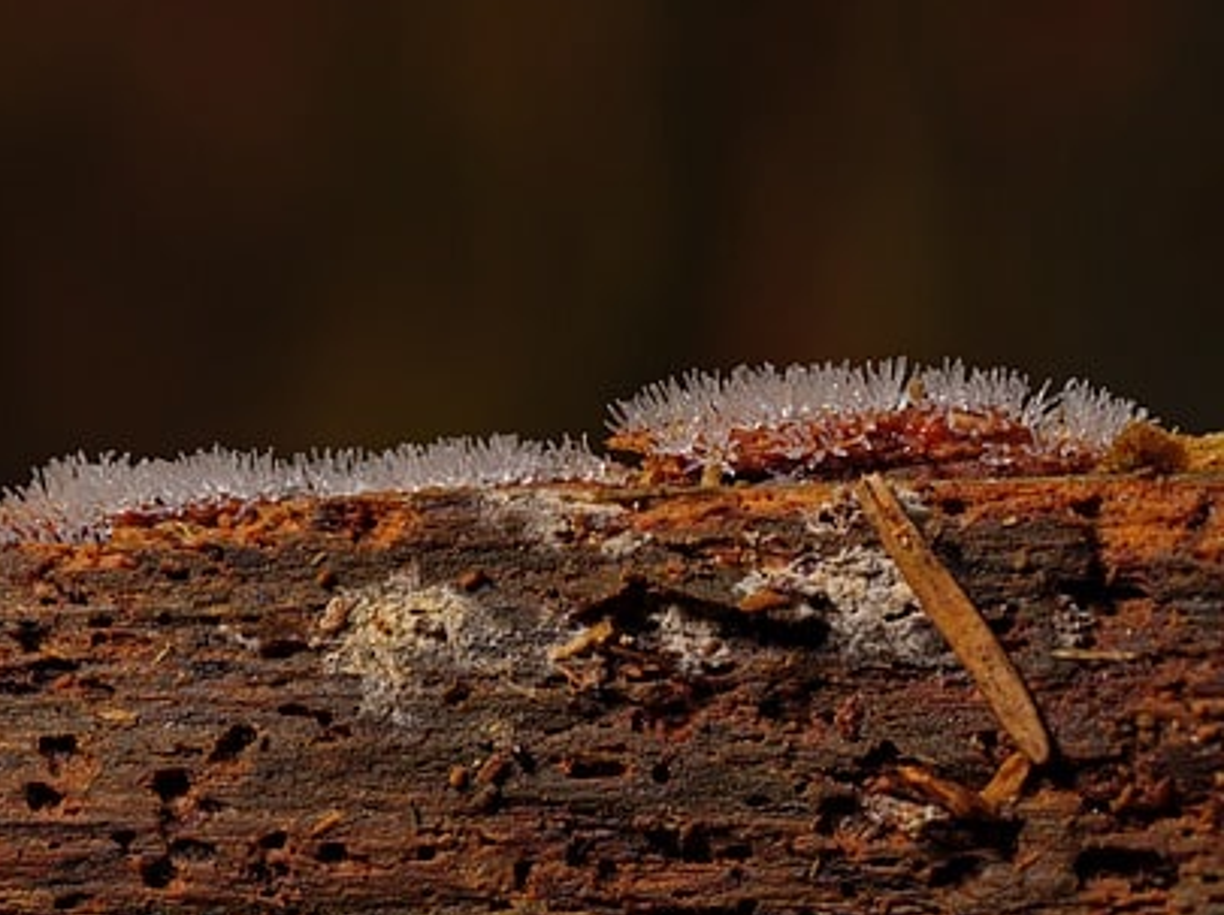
The wood splinter at (956, 620) has a depth from the camera of 11.3 cm.
The depth of pixel (911, 837) is 11.2 cm.
The camera sees pixel (25, 783) at a depth of 11.9 cm.
